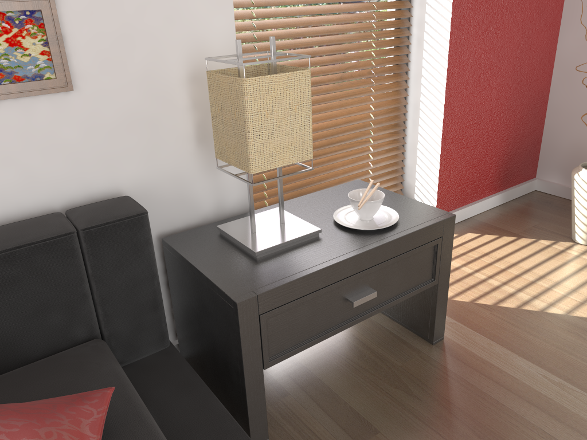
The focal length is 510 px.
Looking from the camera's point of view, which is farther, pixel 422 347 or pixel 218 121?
pixel 422 347

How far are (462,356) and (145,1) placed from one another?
4.21ft

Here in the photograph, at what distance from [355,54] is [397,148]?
49cm

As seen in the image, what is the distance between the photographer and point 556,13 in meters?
2.34

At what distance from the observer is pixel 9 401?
3.19 feet

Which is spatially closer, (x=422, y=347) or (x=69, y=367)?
(x=69, y=367)

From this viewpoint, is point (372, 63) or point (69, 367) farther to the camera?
point (372, 63)

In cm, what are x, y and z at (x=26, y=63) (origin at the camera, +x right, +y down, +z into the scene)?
(-57, -33, 108)

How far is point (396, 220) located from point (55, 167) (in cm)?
86

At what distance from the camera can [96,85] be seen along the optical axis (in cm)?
118

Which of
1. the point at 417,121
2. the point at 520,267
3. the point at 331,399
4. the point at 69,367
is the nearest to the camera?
the point at 69,367

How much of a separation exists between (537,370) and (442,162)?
101cm

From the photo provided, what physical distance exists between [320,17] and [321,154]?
502 millimetres

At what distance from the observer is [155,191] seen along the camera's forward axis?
1343 mm

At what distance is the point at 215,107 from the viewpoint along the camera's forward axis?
1199 millimetres

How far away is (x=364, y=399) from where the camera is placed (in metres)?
1.36

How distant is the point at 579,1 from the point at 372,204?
1728 mm

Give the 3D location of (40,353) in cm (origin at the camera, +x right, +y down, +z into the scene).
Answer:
(-55, 29, 110)

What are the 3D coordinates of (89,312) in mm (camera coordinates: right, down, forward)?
(-458, 207, 1138)

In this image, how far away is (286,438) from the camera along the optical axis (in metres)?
1.25

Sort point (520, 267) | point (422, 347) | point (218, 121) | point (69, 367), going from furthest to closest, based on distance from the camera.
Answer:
point (520, 267)
point (422, 347)
point (218, 121)
point (69, 367)

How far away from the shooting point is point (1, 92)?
106 cm

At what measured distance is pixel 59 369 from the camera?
1.05 m
